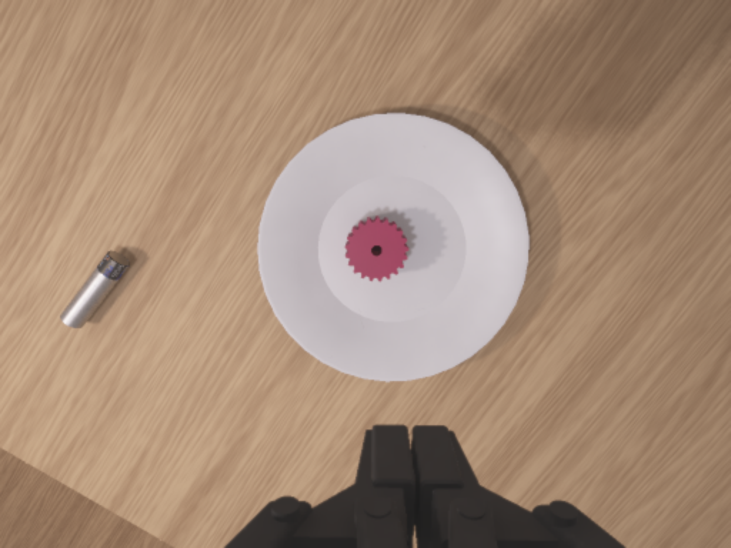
Q: Checking: how far is point x=376, y=104 from my camera right now? Give it in centimeters. Return JSON.
A: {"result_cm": 38.0}
Q: How far off is the battery at x=94, y=290 from whoever took this picture? Give it in centimeters. Return JSON.
A: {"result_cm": 39.0}
Q: Distance of point x=251, y=47 from the lens? Give it in centimeters. Return JSON.
A: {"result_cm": 37.3}
Q: what depth is the gear at x=376, y=259 at
Give it in centimeters. Return JSON.
A: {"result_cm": 37.5}
Q: depth of point x=283, y=243
Give it in centimeters. Return JSON.
A: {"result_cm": 38.6}
Q: How far is it from the battery at x=94, y=290 over to the gear at x=376, y=259? Give it in centimeters. Return JSON.
A: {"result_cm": 21.4}
Q: Determine whether the plate at x=440, y=226 or point x=162, y=547 is closer to the camera. Return JSON.
A: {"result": "plate at x=440, y=226"}
